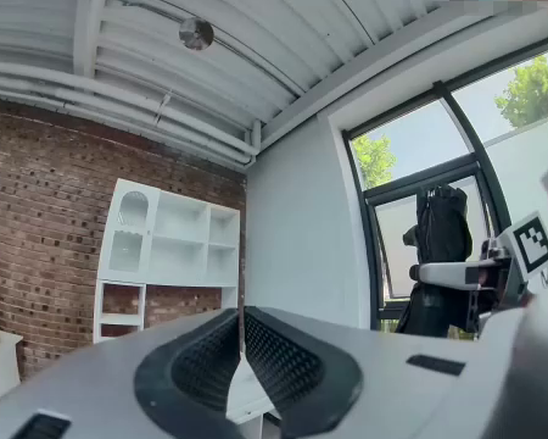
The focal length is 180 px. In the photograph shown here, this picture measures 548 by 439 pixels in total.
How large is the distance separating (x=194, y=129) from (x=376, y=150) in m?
1.614

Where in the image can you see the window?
(393, 190)

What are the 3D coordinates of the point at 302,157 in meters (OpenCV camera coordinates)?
(0.263, -0.540, 1.597)

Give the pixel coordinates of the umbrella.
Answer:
(442, 248)

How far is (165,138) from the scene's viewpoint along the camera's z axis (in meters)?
1.453

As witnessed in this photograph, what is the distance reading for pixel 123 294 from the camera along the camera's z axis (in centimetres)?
100.4

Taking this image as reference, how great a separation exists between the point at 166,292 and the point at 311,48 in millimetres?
2241

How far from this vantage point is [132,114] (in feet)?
3.454

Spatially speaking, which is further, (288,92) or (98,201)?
(288,92)

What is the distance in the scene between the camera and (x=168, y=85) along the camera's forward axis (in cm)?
125.3

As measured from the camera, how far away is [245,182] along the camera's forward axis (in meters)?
2.158

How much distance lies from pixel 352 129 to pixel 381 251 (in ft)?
3.557

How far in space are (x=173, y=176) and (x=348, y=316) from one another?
1777mm

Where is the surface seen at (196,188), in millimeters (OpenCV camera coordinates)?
(-745, -304, 1659)

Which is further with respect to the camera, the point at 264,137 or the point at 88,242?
the point at 264,137

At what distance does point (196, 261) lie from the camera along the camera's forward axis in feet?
4.319

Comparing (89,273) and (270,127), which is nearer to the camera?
(89,273)

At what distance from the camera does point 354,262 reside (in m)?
1.128

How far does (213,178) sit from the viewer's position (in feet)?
6.023
